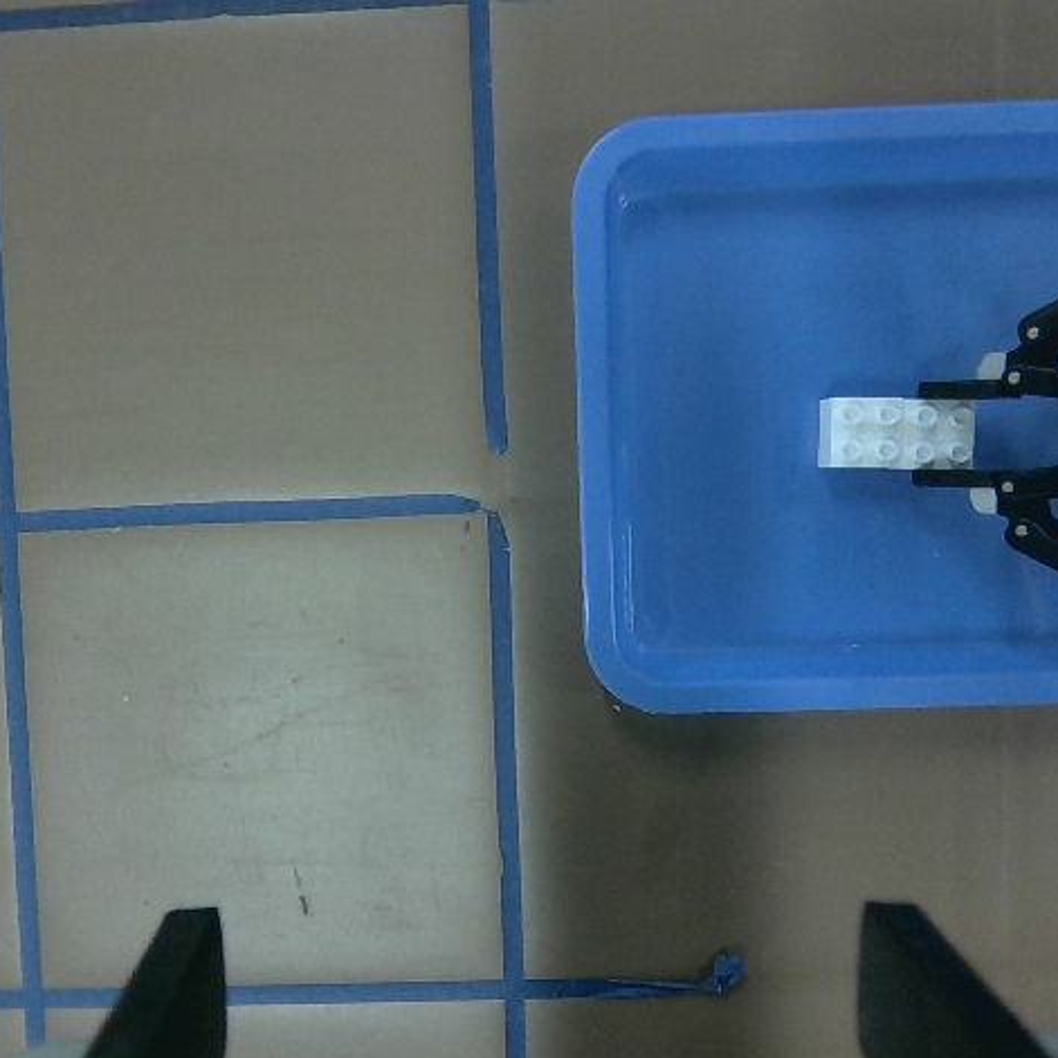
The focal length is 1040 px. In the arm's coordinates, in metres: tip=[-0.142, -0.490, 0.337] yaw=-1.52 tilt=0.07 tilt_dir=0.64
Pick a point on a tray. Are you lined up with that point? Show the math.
Tray: at (778, 259)
Spot straight below the gripper: (522, 629)
Offset right in the picture ≈ 0.122 m
Offset up in the picture ≈ 0.174 m
Picture right, in the arm's axes = (cos(yaw), sin(yaw)) = (cos(-1.52), sin(-1.52)) = (0.051, -0.999)
Picture up, in the arm's axes = (-sin(yaw), cos(yaw)) = (0.999, 0.051)
Move = offset right · picture right + offset up · picture up = 0.122 · (0.051, -0.999) + 0.174 · (0.999, 0.051) = (0.180, -0.113) m
Goal = tip + move = (-0.142, -0.490) + (0.180, -0.113) = (0.038, -0.603) m
Length of the move = √(0.180² + (-0.113)²) = 0.213 m
Lined up (within 0.02 m)? 0.213 ≥ 0.02, so no
